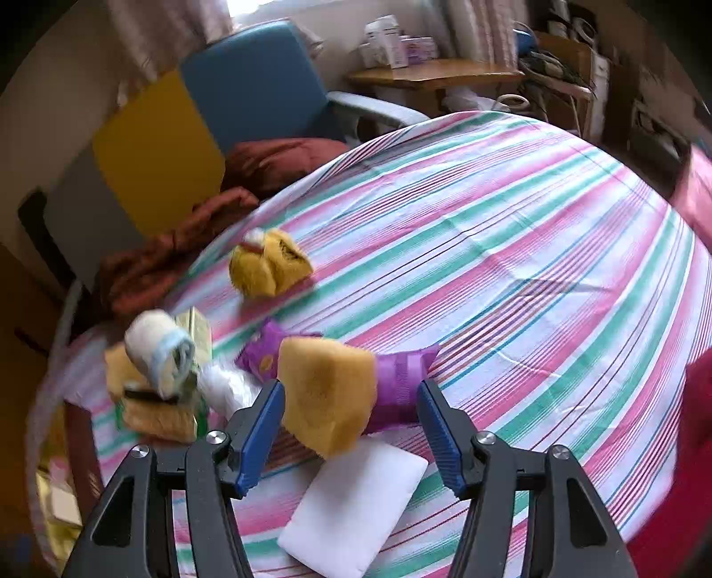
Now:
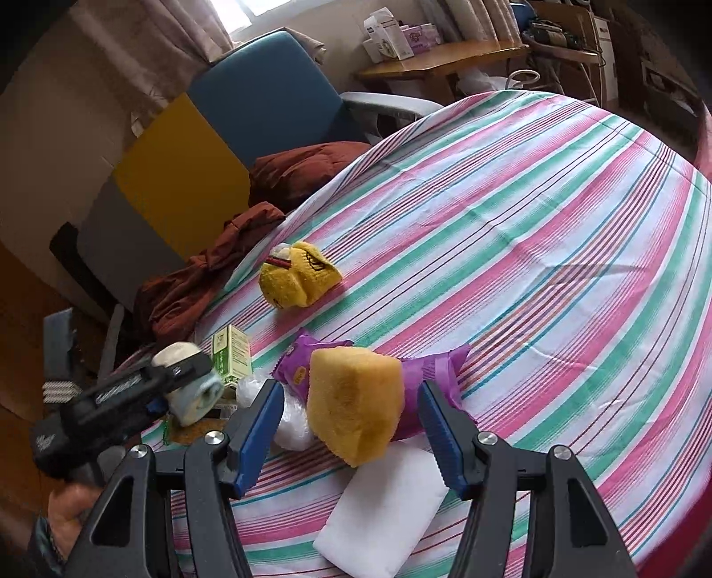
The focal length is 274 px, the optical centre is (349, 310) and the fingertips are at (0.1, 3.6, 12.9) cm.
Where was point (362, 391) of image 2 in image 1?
[337, 384]
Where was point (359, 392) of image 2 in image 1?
[334, 385]
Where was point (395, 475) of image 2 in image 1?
[363, 470]
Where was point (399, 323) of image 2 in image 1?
[368, 320]
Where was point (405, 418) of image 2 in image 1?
[375, 413]
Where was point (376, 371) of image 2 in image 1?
[351, 365]
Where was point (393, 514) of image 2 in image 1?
[363, 511]
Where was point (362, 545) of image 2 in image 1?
[330, 543]
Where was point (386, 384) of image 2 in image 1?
[359, 378]
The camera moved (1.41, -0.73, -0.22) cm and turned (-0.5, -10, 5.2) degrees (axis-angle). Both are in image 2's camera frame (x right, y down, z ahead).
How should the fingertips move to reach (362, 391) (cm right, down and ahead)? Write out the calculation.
In image 1: (337, 384)
Lens distortion: small
Without the rotation = (337, 384) rotated by (0.5, 10, -5.2) degrees = (392, 381)
Shift in x = 392 − 362 = 30 px
Pixels from centre = 392 − 349 = 43 px
Depth = (focal length × move right − pixels from centre × move ahead) ÷ shift = (274 × 1.41 − 43 × (-0.22)) ÷ 30 = (386.34 − (-9.46)) ÷ 30 = 395.8 ÷ 30 = 13.2 cm
Right of the camera = (x − centre x) × depth ÷ focal length = (362 − 349) × 13.2 ÷ 274 = 0.6 cm
Down from the camera = (y − centre y) × depth ÷ focal length = (391 − 310) × 13.2 ÷ 274 = 3.9 cm
Offset = (right, down, depth) − fingertips = (0.6, 3.9, 13.2) − (0.1, 3.6, 12.9) = (0.5, 0.3, 0.3) cm
Would closing now pinch that exact spot? yes
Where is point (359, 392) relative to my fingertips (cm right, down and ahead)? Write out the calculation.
In image 1: (334, 385)
Lens distortion: small
Without the rotation = (334, 385) rotated by (0.5, 10, -5.2) degrees = (389, 382)
Shift in x = 389 − 359 = 30 px
Pixels from centre = 389 − 349 = 40 px
Depth = (focal length × move right − pixels from centre × move ahead) ÷ shift = (274 × 1.41 − 40 × (-0.22)) ÷ 30 = (386.34 − (-8.8)) ÷ 30 = 395.14 ÷ 30 = 13.2 cm
Right of the camera ≈ 0.5 cm
Down from the camera ≈ 4.1 cm
Offset = (right, down, depth) − fingertips = (0.5, 4.1, 13.2) − (0.1, 3.6, 12.9) = (0.4, 0.5, 0.3) cm
Would closing now pinch that exact spot? yes
